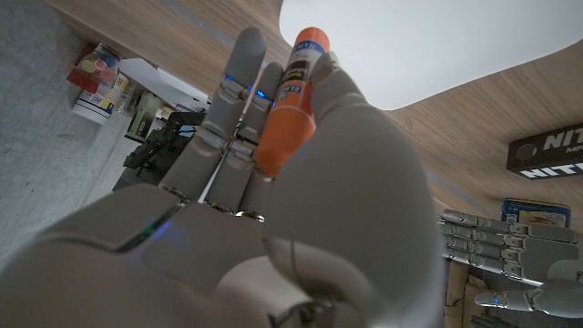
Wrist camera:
What distance separates the surface at 124,34 from the camera?
A: 10 in B: 17 in
=> B
How far away does the plate at 455,46 sit from the point where this was shot?
A: 11 in B: 5 in C: 8 in
=> C
i need the depth for the surface at 96,124
A: 38 in B: 23 in C: 14 in
=> A
What distance separates the surface at 64,169 from the camera?
A: 17 in B: 35 in
=> B
Tell me how far into the scene the surface at 101,30 sits, measured from the camera.
A: 12 in B: 18 in C: 27 in
=> B
I want to know how far the surface at 76,87 is from the camera.
A: 30 in B: 14 in
=> A
Which sits closer to the camera, the surface at 198,50 or the surface at 520,52, in this frame?
A: the surface at 520,52 B: the surface at 198,50
=> A
What is the direct line distance between the surface at 64,169 and the plate at 455,46?
A: 93 in B: 53 in
=> B
